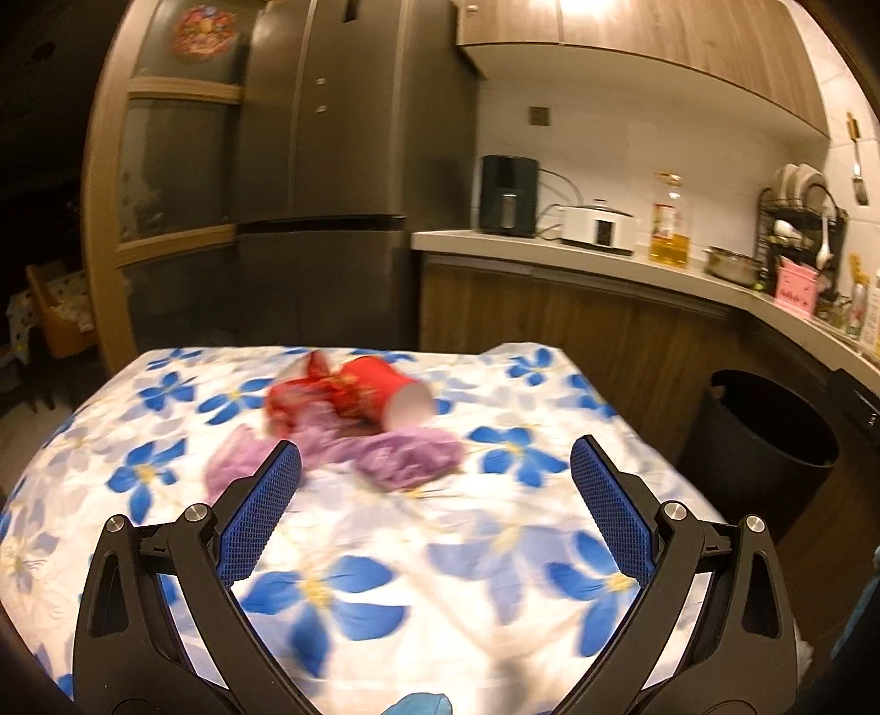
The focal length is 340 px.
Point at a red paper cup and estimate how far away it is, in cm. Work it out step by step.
Pixel: (395, 400)
Edges: (371, 419), (399, 372)
Span in the image = √((399 − 371)² + (419 − 372)²) = 55 px
True span ≈ 4.7 cm
Depth = focal length × true span / span in the image = 340 × 4.7 / 55 = 29.1 cm
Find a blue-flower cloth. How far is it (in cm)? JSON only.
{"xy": [481, 587], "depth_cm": 17.3}
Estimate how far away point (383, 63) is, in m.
0.646
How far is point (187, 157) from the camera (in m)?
0.837
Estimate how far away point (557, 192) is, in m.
1.205
